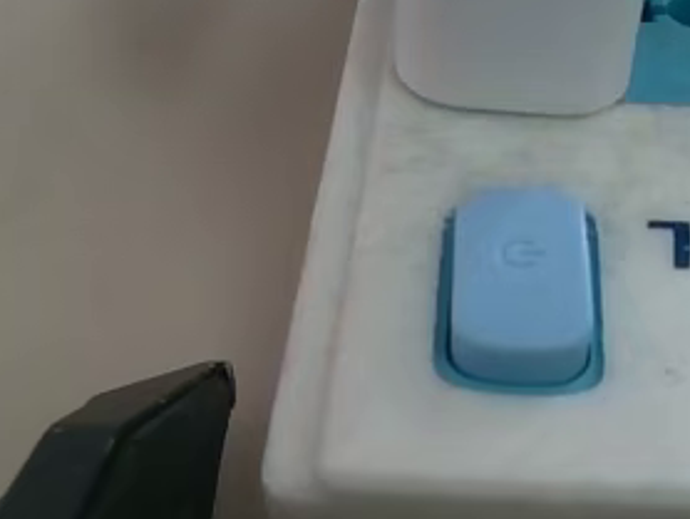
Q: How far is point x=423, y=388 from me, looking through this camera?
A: roughly 7.5 centimeters
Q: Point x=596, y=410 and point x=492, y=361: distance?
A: roughly 0.9 centimeters
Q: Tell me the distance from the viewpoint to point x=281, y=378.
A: roughly 7.8 centimeters
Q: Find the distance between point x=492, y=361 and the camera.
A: roughly 7.3 centimeters
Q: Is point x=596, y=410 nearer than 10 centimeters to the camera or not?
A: yes
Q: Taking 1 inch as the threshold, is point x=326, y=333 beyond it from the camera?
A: yes
